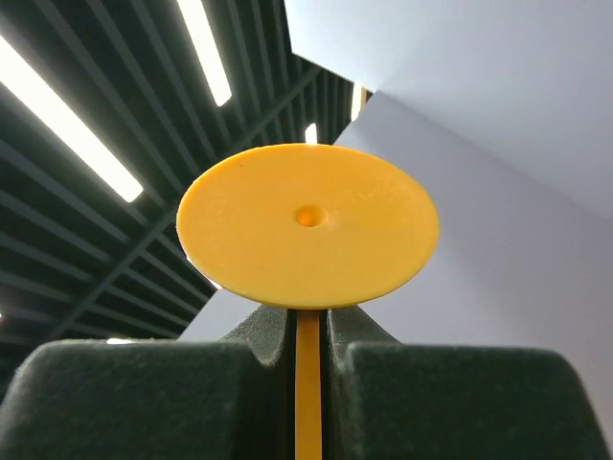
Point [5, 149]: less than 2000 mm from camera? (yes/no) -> Yes
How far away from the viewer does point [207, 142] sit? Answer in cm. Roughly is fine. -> 244 cm
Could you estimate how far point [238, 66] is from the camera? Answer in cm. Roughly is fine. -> 229 cm
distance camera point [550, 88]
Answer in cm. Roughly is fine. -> 67 cm
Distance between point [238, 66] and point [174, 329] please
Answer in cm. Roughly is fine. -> 243 cm
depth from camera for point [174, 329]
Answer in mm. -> 3528 mm
